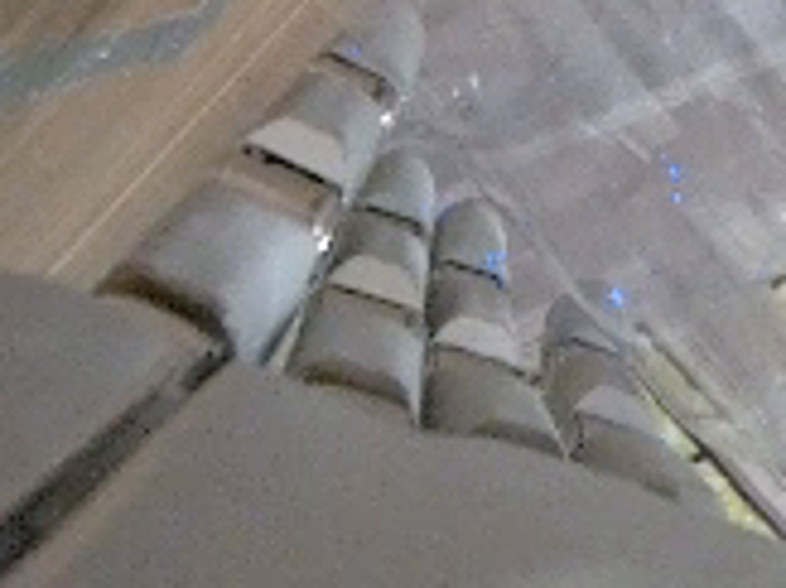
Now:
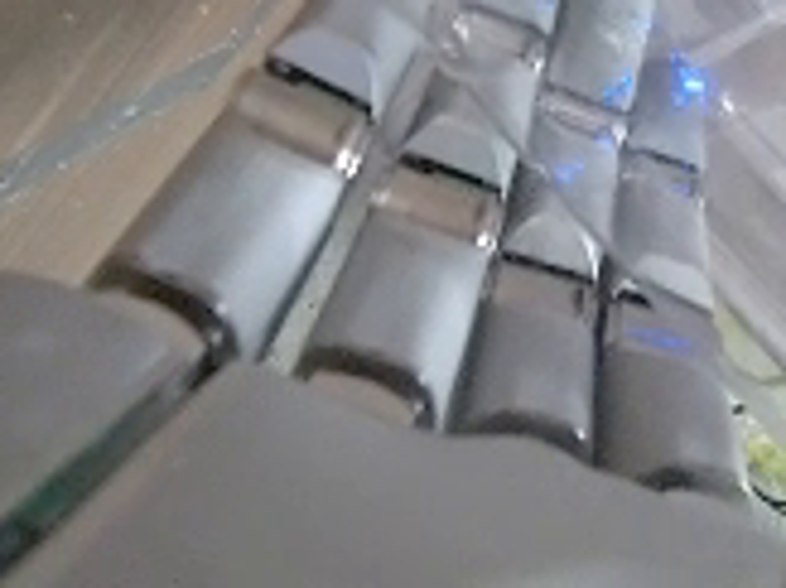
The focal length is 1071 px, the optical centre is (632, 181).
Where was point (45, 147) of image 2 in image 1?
[18, 65]
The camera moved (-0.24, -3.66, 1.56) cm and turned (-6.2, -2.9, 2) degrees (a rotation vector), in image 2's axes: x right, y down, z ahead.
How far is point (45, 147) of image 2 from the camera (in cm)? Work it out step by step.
Match in image 1: (18, 65)
Lens distortion: small, but non-square pixels can throw off triangulation
Depth by eye ~ 21.3 cm
